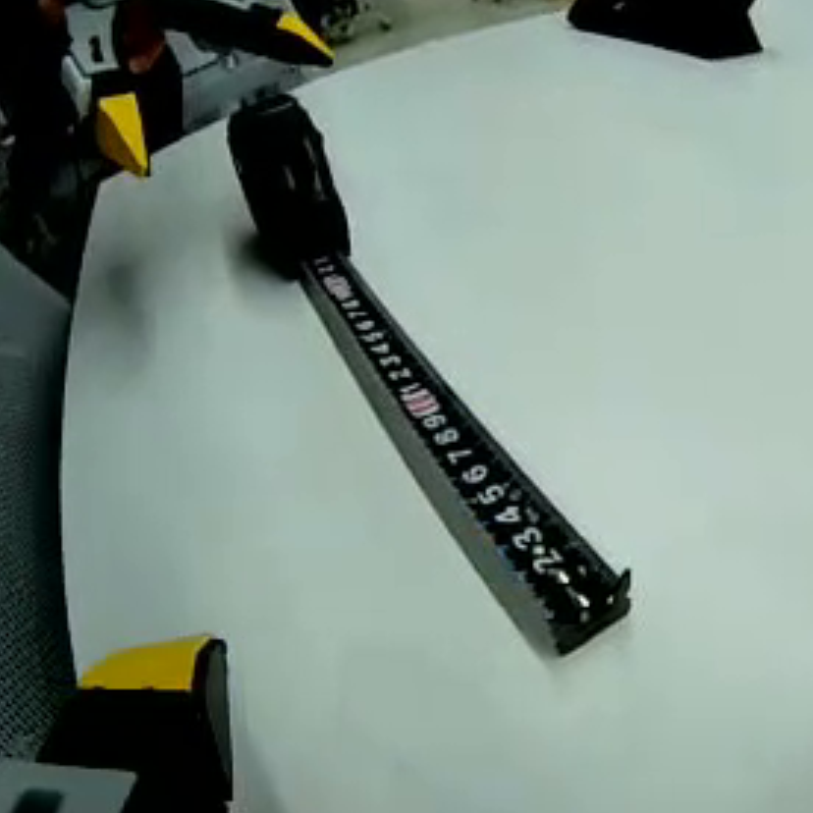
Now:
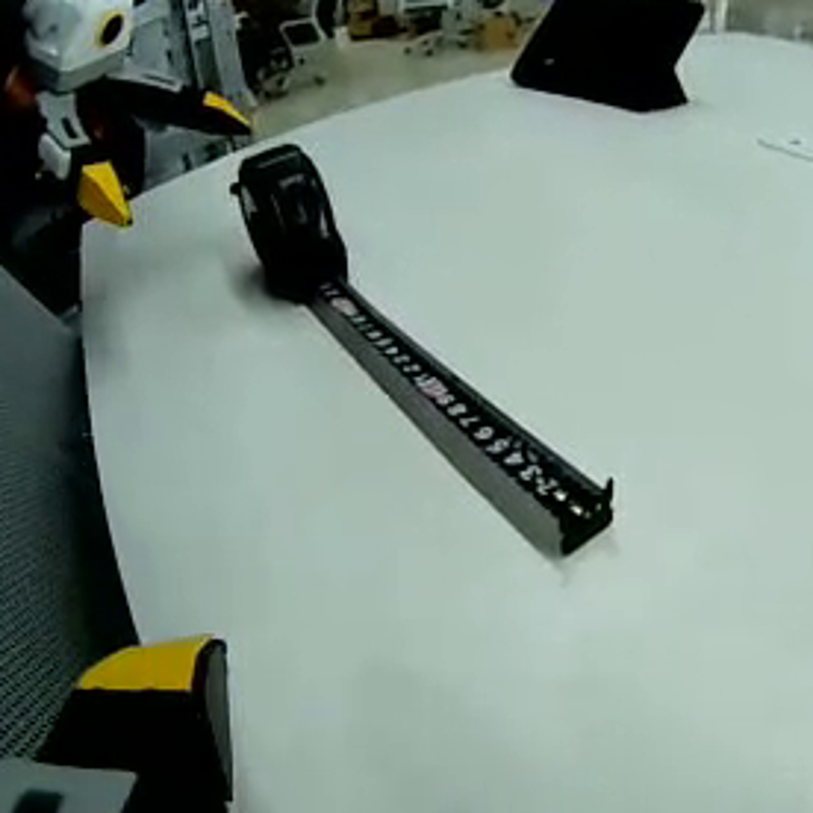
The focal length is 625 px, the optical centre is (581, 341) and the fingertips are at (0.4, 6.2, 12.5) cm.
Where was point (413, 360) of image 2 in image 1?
[396, 354]
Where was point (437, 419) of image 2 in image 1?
[409, 427]
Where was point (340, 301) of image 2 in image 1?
[333, 280]
